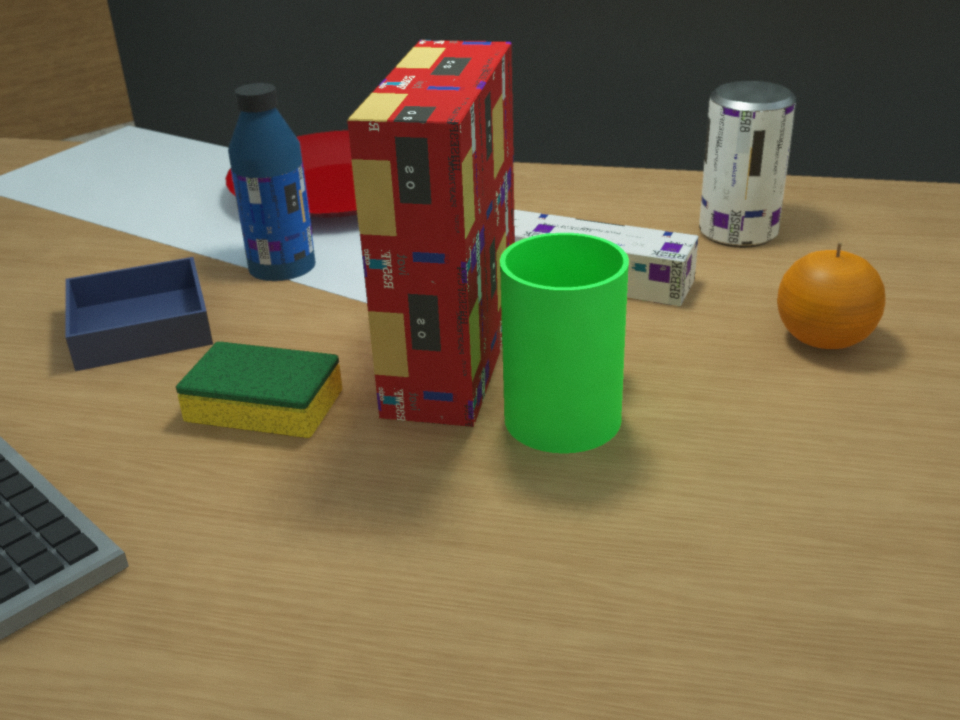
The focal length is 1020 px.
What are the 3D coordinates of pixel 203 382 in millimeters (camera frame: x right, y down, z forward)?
(-176, 14, 651)

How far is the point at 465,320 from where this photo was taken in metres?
0.61

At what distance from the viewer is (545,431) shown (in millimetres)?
616

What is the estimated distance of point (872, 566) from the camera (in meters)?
0.53

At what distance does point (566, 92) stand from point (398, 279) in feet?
2.51

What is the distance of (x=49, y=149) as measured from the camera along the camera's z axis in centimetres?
111.2

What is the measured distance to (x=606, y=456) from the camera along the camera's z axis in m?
0.62

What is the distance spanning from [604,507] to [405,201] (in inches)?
8.07

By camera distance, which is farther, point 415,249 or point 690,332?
point 690,332

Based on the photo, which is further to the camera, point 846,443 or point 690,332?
point 690,332

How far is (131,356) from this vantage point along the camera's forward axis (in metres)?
0.73

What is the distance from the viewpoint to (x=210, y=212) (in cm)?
94.9

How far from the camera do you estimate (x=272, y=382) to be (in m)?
0.65

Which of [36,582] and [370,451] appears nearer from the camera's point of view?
[36,582]

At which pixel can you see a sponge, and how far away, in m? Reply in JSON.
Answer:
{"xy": [260, 389], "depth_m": 0.642}

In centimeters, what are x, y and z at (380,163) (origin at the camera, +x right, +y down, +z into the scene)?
(-5.5, -10.8, 56.3)

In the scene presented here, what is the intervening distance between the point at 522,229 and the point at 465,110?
0.25 metres

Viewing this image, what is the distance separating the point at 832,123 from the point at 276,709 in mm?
1030

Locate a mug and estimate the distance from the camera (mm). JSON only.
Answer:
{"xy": [563, 340], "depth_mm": 580}
